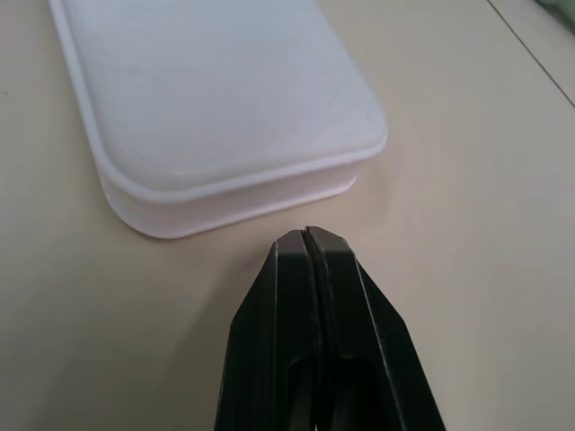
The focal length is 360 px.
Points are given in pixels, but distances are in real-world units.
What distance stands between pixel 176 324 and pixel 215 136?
48 mm

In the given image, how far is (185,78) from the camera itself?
0.299 feet

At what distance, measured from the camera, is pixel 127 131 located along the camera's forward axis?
8.0cm

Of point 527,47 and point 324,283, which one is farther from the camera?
point 527,47

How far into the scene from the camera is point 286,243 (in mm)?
76

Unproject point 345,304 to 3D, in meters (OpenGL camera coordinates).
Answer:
(0.011, -0.016, -0.062)

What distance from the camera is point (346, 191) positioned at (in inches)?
4.79

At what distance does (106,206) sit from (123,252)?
0.015 meters

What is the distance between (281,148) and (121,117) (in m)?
0.038

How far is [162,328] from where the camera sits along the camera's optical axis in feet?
0.287

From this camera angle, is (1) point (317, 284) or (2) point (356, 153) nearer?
(1) point (317, 284)

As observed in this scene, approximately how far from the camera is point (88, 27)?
0.092 metres

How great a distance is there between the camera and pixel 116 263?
93 mm

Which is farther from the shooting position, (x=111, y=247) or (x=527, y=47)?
(x=527, y=47)

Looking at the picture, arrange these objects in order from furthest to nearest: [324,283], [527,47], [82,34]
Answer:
[527,47]
[82,34]
[324,283]

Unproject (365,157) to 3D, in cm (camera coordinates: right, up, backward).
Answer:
(2.3, 1.6, -9.9)

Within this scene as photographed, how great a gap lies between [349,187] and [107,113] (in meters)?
0.076

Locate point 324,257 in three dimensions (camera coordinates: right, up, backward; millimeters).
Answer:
(8, -8, -70)

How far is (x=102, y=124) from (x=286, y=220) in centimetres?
5.6

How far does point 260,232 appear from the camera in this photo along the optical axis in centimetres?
10.5

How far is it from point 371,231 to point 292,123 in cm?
4.8

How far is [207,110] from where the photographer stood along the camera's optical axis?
0.289 ft

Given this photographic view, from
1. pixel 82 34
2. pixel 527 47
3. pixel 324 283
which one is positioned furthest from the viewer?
pixel 527 47
